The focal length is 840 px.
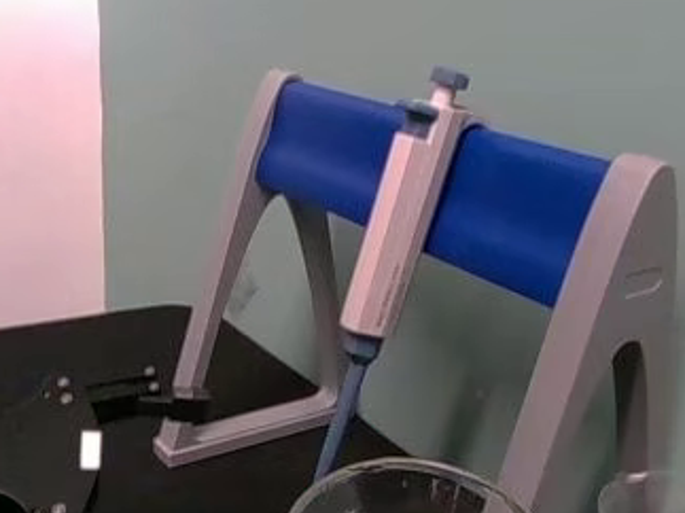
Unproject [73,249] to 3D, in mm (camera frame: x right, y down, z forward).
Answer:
(-347, -8, 1091)

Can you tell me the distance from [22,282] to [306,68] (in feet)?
1.855

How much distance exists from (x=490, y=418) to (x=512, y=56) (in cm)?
23.6

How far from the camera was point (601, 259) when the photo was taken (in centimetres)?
34.2

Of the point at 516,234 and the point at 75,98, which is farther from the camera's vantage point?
the point at 75,98

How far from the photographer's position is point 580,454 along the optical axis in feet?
1.632

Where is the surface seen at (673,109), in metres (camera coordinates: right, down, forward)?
(0.169, -0.075, 0.424)

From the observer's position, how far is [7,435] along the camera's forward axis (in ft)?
1.170

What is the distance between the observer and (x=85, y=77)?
1.033 metres

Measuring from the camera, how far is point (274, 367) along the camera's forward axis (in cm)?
75.3

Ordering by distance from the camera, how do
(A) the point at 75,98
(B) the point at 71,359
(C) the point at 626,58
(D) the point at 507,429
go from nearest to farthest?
(C) the point at 626,58 < (D) the point at 507,429 < (B) the point at 71,359 < (A) the point at 75,98

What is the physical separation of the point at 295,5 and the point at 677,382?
42.9 cm

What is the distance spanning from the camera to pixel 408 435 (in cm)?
62.9

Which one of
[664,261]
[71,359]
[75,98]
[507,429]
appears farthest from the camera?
[75,98]

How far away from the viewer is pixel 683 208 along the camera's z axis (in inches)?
16.75

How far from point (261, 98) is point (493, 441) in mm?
276

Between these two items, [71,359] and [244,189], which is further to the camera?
[71,359]

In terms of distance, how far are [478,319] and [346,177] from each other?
147 mm

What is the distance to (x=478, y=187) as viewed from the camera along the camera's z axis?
0.407 meters

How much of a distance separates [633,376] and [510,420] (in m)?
0.168

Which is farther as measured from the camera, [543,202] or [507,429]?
[507,429]

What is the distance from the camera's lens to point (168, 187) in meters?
0.931

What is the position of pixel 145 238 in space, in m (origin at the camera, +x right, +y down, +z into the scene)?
(-0.232, -0.020, 0.997)
